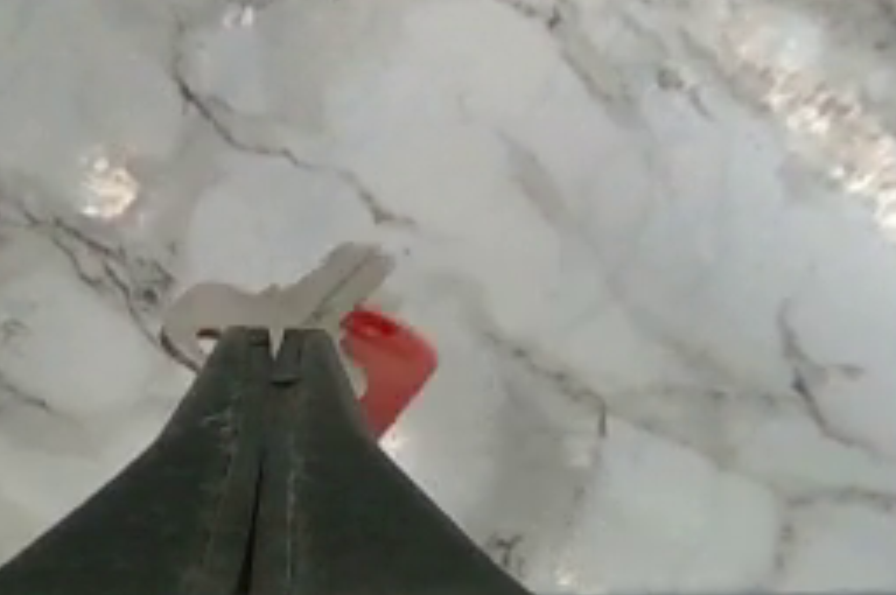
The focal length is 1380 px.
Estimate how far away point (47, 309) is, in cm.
27.8
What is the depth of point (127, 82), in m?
0.270
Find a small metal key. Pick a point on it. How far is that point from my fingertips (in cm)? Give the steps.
Where the fingertips would meet: at (278, 361), depth ~ 14.9 cm
Small metal key: at (351, 274), depth ~ 26.8 cm
Forward = object depth - fingertip depth = 26.8 - 14.9 = 11.9 cm
Right of the fingertips ~ 0.9 cm
Down from the fingertips ~ -0.1 cm
Total distance = sqrt(forward**2 + right**2 + down**2) = sqrt(11.9**2 + 0.9**2 + (-0.1)**2) = 11.9 cm
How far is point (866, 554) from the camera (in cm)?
26.8
